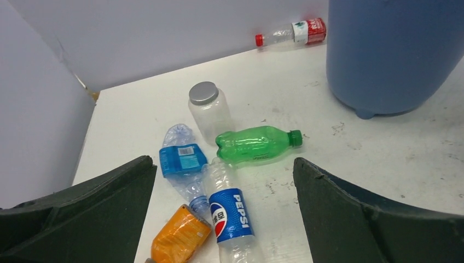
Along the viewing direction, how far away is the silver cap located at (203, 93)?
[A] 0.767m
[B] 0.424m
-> [B] 0.424m
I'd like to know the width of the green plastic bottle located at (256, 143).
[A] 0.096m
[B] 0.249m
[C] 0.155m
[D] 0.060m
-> [D] 0.060m
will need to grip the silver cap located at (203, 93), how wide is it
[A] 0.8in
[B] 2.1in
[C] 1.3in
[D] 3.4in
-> [B] 2.1in
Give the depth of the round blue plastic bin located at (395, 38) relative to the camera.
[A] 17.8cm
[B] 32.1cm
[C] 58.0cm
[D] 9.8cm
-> [B] 32.1cm
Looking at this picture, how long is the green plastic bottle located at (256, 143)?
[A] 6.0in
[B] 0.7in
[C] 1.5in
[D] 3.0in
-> [A] 6.0in
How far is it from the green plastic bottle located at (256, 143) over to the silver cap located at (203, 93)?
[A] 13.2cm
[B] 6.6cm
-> [A] 13.2cm
